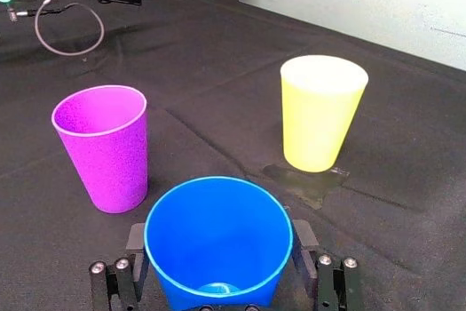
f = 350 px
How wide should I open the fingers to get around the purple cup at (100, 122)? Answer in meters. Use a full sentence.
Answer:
The real-world width of the purple cup at (100, 122) is close to 0.053 m.
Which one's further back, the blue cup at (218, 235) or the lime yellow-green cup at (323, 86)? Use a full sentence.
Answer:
Of the blue cup at (218, 235) and the lime yellow-green cup at (323, 86), the camera is farther from the lime yellow-green cup.
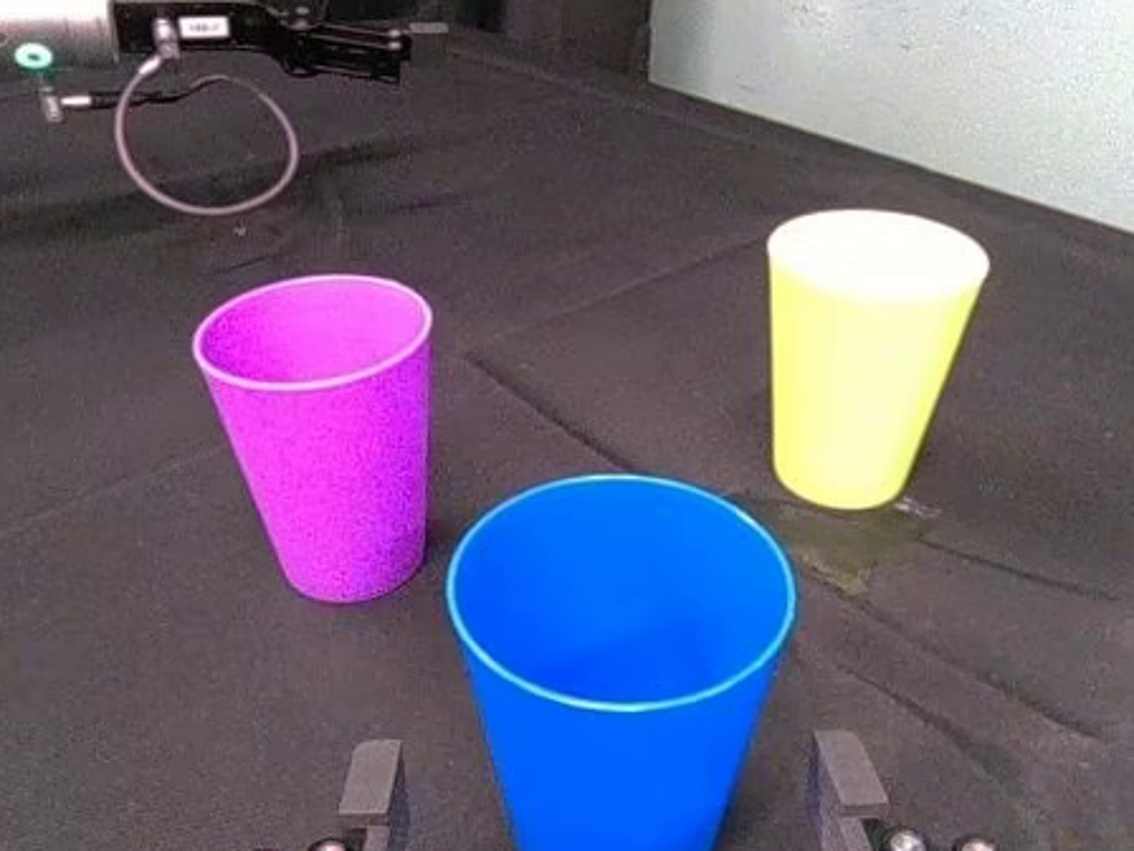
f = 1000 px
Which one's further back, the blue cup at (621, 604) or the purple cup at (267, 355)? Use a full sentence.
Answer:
Of the blue cup at (621, 604) and the purple cup at (267, 355), the camera is farther from the purple cup.
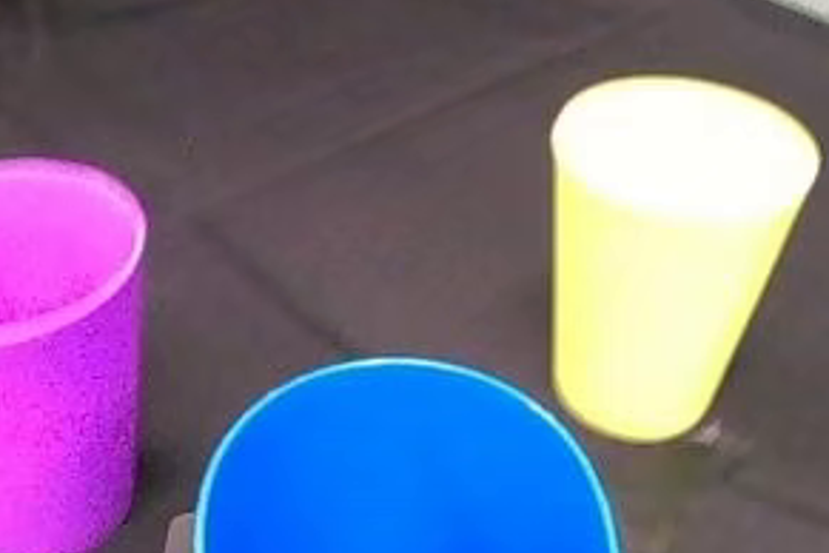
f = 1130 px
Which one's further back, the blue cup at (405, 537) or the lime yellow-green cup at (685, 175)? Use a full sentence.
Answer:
Of the blue cup at (405, 537) and the lime yellow-green cup at (685, 175), the camera is farther from the lime yellow-green cup.
